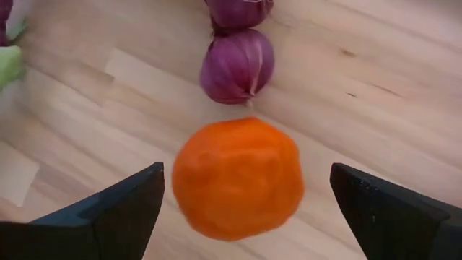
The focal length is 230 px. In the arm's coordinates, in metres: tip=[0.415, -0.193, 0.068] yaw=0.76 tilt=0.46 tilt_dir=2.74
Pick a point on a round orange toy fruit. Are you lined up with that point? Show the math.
Round orange toy fruit: pixel (238, 177)
Going straight down, the gripper lands at: (251, 171)
Offset right in the picture ≈ -0.006 m
Offset up in the picture ≈ -0.002 m
Picture right, in the arm's axes = (cos(yaw), sin(yaw)) = (cos(0.76), sin(0.76)) = (0.725, 0.689)
Picture up, in the arm's axes = (-sin(yaw), cos(yaw)) = (-0.689, 0.725)
Move = offset right * picture right + offset up * picture up = -0.006 * (0.725, 0.689) + (-0.002) * (-0.689, 0.725) = (-0.003, -0.006) m
Goal = tip + move = (0.415, -0.193) + (-0.003, -0.006) = (0.412, -0.199) m
Length of the move = sqrt((-0.003)^2 + (-0.006)^2) = 0.007 m
Lined up (within 0.02 m)? 0.007 < 0.02, so yes
